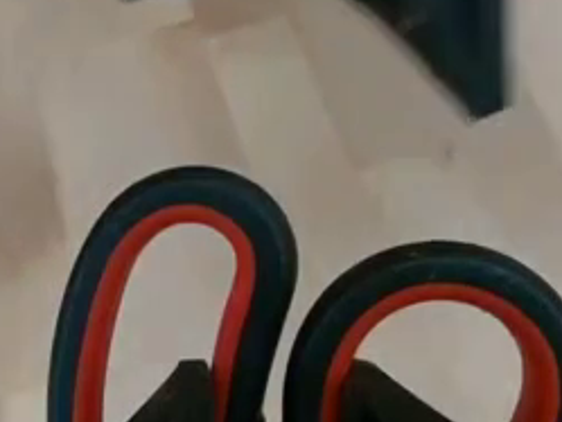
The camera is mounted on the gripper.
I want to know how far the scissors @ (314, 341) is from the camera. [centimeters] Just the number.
10
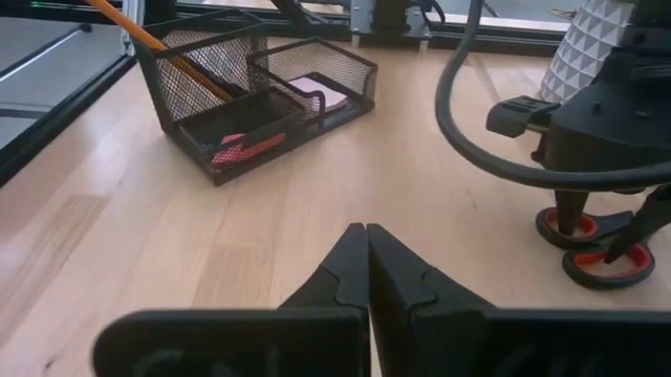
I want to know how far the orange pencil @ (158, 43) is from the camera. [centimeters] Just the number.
26
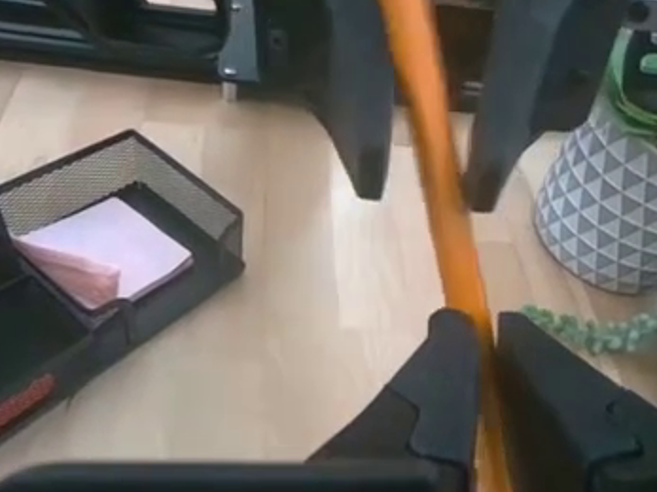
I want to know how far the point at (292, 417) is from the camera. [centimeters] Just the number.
35
